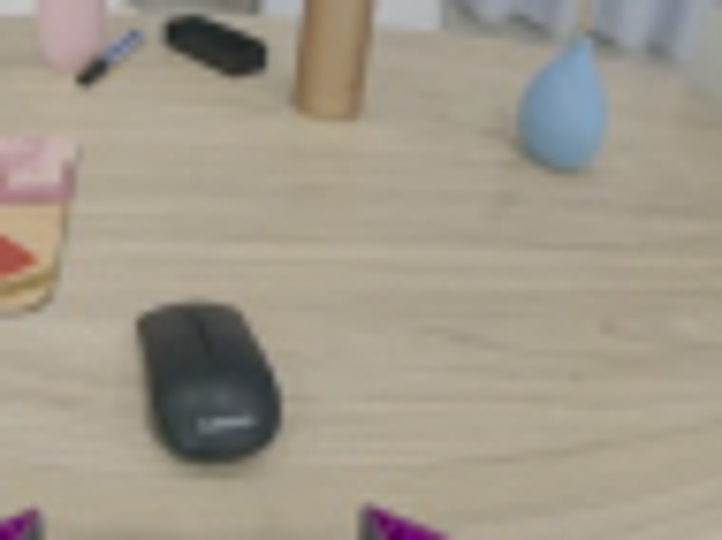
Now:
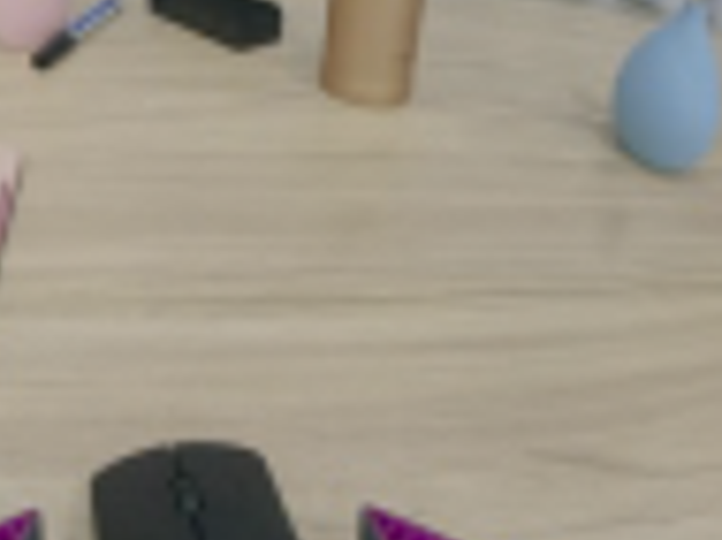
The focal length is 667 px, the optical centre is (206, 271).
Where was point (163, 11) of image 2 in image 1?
[175, 44]
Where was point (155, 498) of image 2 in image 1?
[178, 320]
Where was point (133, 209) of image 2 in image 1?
[157, 181]
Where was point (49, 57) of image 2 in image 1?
[89, 76]
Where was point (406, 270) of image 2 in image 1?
[340, 222]
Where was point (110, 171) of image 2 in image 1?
[140, 157]
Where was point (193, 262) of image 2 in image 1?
[198, 213]
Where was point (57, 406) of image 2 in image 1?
[113, 287]
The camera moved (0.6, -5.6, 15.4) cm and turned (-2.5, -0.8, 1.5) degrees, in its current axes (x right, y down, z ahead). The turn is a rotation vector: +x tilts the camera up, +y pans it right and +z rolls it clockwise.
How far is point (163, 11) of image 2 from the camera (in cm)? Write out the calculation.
Match in image 1: (175, 44)
Lens distortion: too large to triangulate
Estimated depth ≈ 53.0 cm
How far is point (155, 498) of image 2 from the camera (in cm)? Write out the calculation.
Match in image 1: (178, 320)
Lens distortion: too large to triangulate
Estimated depth ≈ 18.8 cm
